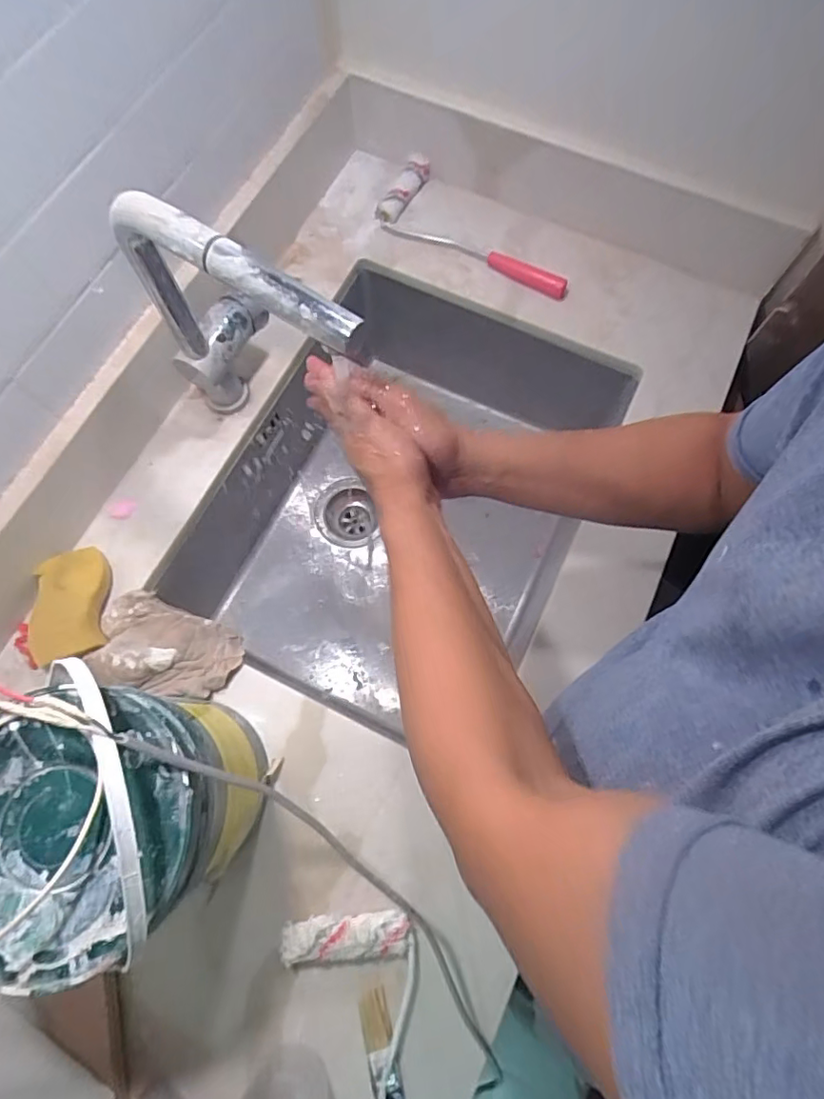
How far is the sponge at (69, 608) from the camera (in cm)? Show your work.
Endpoints: (76, 549), (62, 658)
Actual span ≈ 11.7 cm
Apparent span = √((76 − 62)² + (658 − 549)²) = 110 px
Focal length ≈ 540 px
Distance from the camera = focal length × actual span ÷ apparent span = 540 × 11.7 ÷ 110 = 57.4 cm
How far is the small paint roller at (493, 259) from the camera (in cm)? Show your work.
Endpoints: (403, 165), (562, 301)
Actual span ≈ 28.0 cm
Apparent span = √((562 − 403)² + (301 − 165)²) = 209 px
Distance from the camera = focal length × actual span ÷ apparent span = 540 × 28.0 ÷ 209 = 72.3 cm
